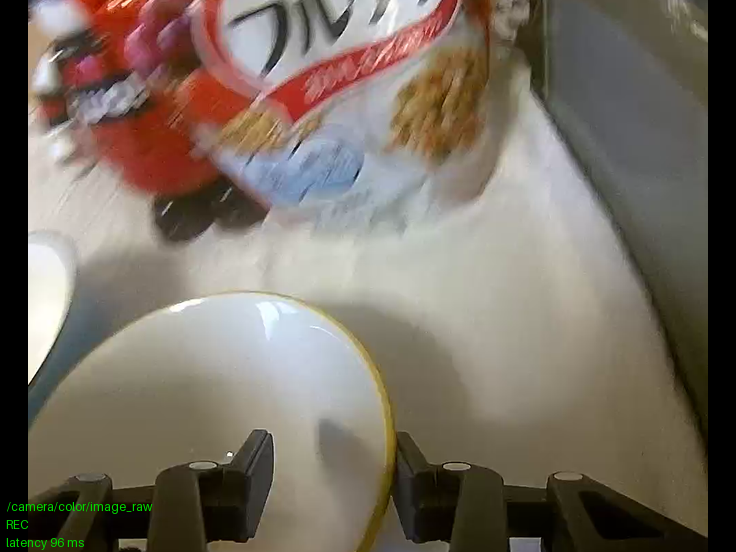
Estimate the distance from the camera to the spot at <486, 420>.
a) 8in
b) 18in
a

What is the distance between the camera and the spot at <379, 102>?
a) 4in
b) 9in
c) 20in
b

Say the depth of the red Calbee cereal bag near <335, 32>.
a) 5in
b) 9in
b

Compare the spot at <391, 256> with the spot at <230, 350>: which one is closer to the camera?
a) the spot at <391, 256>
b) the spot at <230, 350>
b

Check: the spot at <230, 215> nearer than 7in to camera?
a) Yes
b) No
b

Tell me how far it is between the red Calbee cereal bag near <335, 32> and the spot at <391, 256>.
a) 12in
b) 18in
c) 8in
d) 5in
d

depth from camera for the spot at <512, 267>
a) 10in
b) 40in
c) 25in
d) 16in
a

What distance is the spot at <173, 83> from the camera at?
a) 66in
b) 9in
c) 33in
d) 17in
b

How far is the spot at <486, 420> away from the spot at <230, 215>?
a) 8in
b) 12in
a

